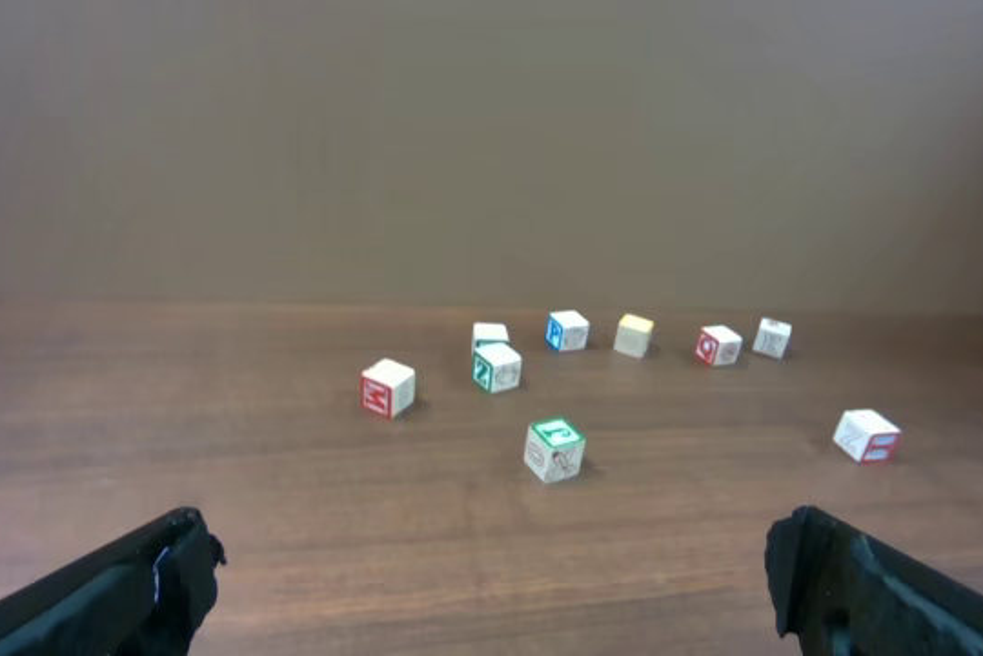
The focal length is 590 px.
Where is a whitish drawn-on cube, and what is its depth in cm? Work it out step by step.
Pixel: (556, 440)
Edge pixels: (555, 418), (555, 480)
Size in pixels = 480 - 418 = 62 px
True size ~ 4.2 cm
Depth = focal length * true size / size in pixels = 590 * 4.2 / 62 = 40.0 cm
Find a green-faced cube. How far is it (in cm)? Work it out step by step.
Pixel: (494, 358)
Edge pixels: (497, 343), (497, 390)
Size in pixels = 390 - 343 = 47 px
True size ~ 4.0 cm
Depth = focal length * true size / size in pixels = 590 * 4.0 / 47 = 50.2 cm
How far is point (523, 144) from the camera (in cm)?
58.6
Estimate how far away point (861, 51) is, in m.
0.610
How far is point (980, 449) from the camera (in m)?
0.505
